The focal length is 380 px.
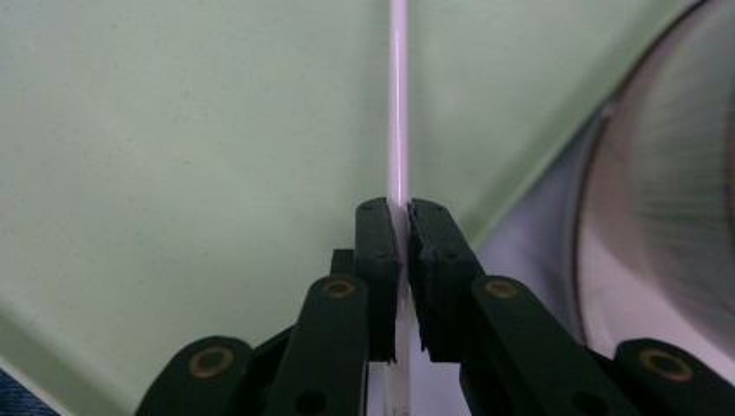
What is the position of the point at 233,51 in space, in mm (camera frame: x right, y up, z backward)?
(-44, 52, -125)

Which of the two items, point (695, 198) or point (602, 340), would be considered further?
point (602, 340)

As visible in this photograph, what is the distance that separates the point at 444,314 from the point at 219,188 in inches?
3.39

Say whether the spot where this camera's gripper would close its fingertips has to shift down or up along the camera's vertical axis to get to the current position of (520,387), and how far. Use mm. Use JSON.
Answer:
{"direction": "down", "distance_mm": 16}

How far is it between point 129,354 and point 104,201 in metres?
0.052

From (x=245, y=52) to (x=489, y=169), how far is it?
0.296 ft

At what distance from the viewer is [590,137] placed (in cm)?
11.7

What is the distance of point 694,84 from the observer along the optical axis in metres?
0.085

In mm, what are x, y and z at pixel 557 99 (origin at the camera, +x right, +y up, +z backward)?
(64, 37, -126)

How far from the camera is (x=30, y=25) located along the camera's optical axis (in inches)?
4.85

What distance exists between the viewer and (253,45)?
0.409 ft

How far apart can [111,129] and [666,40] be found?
173 mm

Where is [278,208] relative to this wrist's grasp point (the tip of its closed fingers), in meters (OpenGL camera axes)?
(-0.038, 0.008, -0.013)

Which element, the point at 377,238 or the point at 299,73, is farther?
the point at 299,73

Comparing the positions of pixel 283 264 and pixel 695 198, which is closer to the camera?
pixel 695 198

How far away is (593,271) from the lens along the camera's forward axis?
0.109m

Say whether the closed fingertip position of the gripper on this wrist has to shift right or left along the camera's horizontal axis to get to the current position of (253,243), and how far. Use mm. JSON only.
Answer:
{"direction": "left", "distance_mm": 46}

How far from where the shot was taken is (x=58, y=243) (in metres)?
0.125

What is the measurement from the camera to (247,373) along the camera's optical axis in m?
0.055

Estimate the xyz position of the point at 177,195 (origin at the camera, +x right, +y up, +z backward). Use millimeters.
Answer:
(-63, 5, -125)

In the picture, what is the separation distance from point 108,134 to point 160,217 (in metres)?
0.033

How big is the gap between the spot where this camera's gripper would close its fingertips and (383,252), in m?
0.035

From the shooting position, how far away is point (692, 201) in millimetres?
80

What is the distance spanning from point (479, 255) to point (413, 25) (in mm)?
81

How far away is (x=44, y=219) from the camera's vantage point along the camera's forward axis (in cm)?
12.5
